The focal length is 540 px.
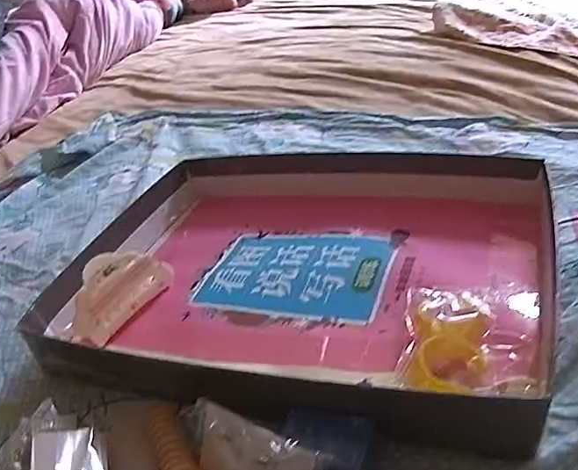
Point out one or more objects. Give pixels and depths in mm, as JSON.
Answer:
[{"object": "orange coil", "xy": [176, 454], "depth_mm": 231}, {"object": "shallow dark box", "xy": [290, 388], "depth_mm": 230}]

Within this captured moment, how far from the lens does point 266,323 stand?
1.034 feet

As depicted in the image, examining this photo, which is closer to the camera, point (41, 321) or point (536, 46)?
point (41, 321)

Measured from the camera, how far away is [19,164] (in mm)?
675

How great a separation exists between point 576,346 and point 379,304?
0.12m

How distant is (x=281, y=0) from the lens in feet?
4.81

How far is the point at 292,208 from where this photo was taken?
16.85 inches

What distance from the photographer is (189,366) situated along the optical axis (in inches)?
9.73

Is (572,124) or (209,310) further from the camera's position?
(572,124)

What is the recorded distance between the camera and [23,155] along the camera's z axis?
79.6cm

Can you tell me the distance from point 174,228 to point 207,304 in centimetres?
12.1

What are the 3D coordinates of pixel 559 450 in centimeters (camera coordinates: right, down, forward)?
(11.8, 9.0, 20.0)

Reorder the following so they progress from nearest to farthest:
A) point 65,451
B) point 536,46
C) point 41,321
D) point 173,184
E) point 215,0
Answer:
point 65,451 < point 41,321 < point 173,184 < point 536,46 < point 215,0

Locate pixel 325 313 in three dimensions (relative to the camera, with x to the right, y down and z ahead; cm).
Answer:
(2.1, 4.6, 31.3)

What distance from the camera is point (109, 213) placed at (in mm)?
496

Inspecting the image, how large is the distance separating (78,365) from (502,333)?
0.24 meters

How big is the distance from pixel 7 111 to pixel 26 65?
0.12 m

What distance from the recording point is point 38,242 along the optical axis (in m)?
0.50
